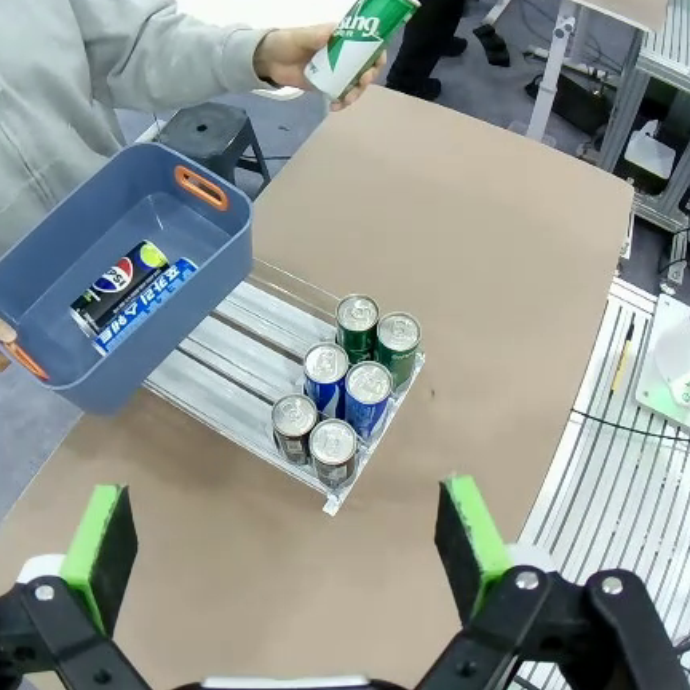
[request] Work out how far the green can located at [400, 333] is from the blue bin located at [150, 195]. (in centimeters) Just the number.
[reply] 37.4
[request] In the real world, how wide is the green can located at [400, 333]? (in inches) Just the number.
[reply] 1.8
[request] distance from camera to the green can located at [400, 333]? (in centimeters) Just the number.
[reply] 65.1
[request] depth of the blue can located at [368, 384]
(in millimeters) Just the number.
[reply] 622
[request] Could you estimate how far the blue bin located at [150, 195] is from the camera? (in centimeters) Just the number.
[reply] 74.9
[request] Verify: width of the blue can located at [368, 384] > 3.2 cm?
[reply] yes
